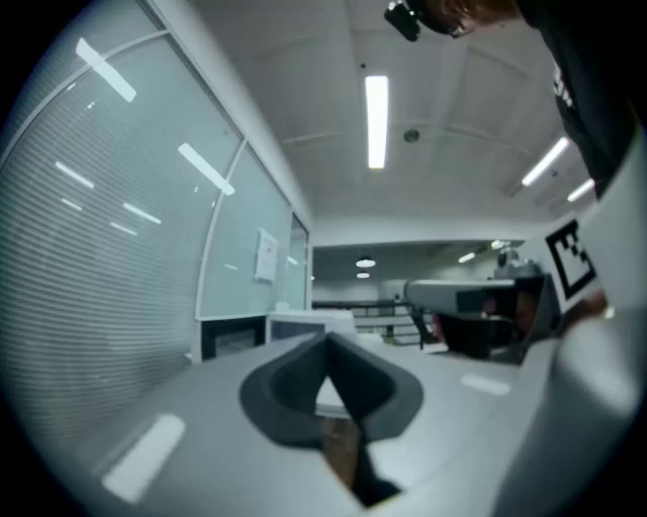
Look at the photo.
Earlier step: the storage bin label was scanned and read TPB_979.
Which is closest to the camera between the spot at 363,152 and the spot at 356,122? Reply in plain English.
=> That would be the spot at 356,122.
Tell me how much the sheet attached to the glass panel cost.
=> The photo can't show what that sheet cost.
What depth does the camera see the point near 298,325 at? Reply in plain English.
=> Depth: 0.89 meters.
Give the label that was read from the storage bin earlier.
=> TPB_979
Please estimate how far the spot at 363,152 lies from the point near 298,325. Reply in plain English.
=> It's about 2.85 meters.
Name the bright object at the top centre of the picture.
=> It is a long rectangular ceiling light.
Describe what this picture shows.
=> A fisheye view from a gripper with dark fingers over a pale surface, in a bright room with glass panels on the left and a person leaning in at the upper right.
